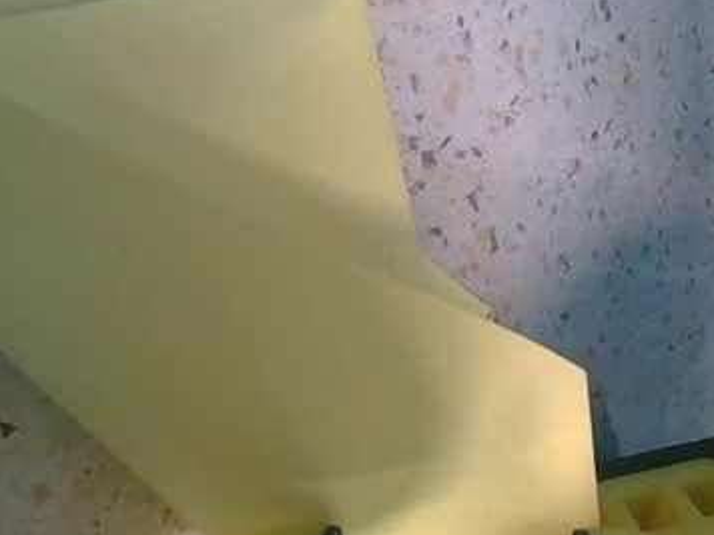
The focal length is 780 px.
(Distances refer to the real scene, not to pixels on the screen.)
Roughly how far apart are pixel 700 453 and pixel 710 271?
0.231ft

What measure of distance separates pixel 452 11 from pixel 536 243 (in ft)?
0.148

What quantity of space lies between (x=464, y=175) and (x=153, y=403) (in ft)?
0.207

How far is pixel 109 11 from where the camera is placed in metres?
0.090

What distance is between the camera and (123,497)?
0.317ft

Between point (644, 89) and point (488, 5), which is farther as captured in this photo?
point (644, 89)

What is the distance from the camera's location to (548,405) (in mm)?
106

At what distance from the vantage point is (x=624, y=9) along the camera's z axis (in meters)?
0.157

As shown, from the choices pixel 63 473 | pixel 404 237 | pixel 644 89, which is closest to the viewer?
pixel 63 473

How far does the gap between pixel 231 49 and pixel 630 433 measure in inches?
4.96

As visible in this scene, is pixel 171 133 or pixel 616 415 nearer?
pixel 171 133

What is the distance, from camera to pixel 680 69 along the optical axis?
174 millimetres

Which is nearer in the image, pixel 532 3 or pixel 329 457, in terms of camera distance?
pixel 329 457

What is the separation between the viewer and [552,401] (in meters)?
0.106

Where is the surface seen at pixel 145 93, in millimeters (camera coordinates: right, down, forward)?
(-24, -20, 92)

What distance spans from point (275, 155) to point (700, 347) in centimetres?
13.7

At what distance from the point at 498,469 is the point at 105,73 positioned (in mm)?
71

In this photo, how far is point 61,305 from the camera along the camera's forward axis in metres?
0.087

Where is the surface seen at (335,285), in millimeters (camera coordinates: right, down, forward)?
(-2, 2, 100)

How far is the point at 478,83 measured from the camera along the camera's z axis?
0.130 meters

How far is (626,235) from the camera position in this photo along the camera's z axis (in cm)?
16.4

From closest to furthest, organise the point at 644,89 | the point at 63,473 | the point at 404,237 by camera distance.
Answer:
the point at 63,473 < the point at 404,237 < the point at 644,89

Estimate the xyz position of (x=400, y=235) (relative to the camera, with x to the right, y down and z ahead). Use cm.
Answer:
(0.7, -0.5, 11.8)
